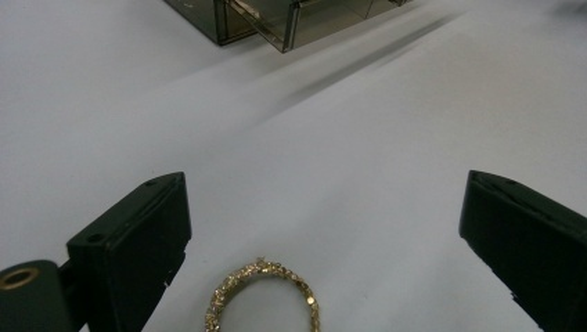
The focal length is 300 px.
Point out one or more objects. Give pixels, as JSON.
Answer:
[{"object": "gold ring", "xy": [265, 296]}]

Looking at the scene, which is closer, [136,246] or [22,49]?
[136,246]

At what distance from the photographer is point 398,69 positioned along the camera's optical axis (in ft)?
0.792

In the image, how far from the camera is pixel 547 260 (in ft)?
0.213

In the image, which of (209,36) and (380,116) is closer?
(380,116)

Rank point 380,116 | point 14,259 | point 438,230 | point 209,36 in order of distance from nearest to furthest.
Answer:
1. point 14,259
2. point 438,230
3. point 380,116
4. point 209,36

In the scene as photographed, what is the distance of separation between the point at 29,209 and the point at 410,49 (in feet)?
0.937

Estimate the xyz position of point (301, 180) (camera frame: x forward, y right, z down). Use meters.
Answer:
(0.167, 0.004, 0.008)

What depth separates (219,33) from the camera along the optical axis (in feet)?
0.726

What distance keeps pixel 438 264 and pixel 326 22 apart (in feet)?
0.502

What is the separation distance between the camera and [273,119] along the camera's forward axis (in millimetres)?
193

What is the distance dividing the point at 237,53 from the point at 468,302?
0.705 feet

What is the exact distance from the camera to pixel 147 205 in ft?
0.232

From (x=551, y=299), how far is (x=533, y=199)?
0.072ft

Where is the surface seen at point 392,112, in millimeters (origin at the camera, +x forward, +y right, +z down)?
(209, 69, -37)

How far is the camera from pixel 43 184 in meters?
0.148

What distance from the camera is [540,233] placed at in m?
0.066

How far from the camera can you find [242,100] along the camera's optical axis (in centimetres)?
20.0
